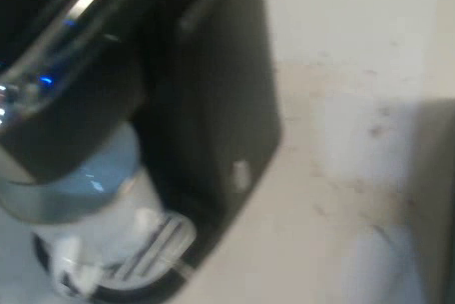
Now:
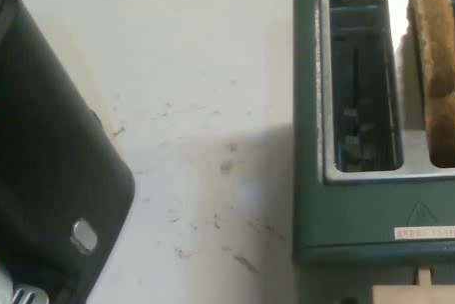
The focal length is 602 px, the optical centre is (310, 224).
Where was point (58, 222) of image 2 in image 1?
[228, 159]
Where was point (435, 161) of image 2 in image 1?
out of view
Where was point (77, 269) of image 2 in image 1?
[225, 206]
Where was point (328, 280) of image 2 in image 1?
out of view
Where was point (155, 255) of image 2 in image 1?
[294, 206]
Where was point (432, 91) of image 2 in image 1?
out of view
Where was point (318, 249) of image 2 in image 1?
out of view
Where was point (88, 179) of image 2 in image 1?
[255, 119]
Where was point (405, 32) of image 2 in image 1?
out of view
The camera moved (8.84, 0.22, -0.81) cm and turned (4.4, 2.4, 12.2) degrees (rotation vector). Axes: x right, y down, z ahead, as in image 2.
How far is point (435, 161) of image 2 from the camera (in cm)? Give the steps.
Same point in image 1: out of view, so can't triangulate
Depth ≈ 32.1 cm
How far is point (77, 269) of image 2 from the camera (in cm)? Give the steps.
Same point in image 1: (225, 206)
Lens distortion: small
Corrected for the turn = (225, 206) rotated by (-4.4, -2.4, -12.2) degrees = (202, 273)
Shift in x = 202 - 77 = 125 px
Pixels from centre = 202 - 310 = -108 px
Depth = (focal length × move right - pixels from centre × move ahead) / shift = (602 × 8.84 - (-108) × (-0.81)) / 125 = (5321.68 - 87.48) / 125 = 5234.2 / 125 = 41.9 cm
